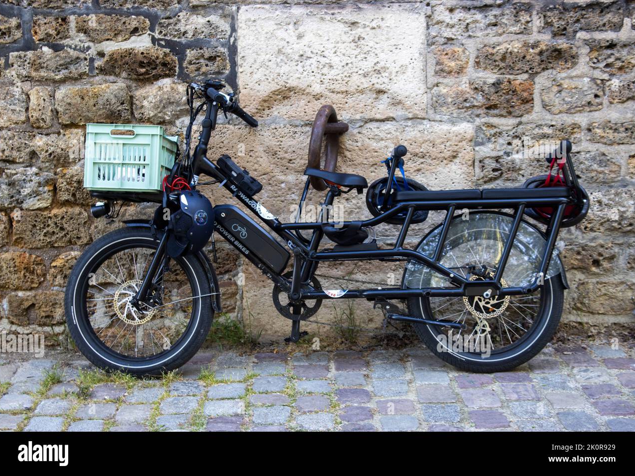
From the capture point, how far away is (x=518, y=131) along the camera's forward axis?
13.6 feet

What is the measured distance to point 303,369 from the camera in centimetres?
387

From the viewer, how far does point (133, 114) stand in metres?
4.21

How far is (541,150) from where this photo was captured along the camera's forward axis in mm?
4130

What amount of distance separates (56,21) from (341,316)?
2.41 m

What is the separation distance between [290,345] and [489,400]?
1316 mm

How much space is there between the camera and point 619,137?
4107 mm

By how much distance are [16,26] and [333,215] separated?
215cm

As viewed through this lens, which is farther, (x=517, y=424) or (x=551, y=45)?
(x=551, y=45)

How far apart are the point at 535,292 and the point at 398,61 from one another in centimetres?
153

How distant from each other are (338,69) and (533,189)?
4.32ft

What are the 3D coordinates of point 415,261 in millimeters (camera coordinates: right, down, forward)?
(522, 127, 3805)

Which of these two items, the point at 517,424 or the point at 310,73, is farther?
the point at 310,73

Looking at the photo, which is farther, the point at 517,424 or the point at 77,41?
the point at 77,41

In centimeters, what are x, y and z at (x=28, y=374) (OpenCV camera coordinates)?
(-159, 75, 391)

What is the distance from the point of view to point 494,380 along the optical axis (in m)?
3.65

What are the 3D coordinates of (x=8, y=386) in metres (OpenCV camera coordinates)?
(-1.61, 0.78, 3.72)

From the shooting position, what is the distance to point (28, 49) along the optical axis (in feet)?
13.6

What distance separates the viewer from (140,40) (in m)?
4.14

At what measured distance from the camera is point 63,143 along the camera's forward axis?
13.8ft
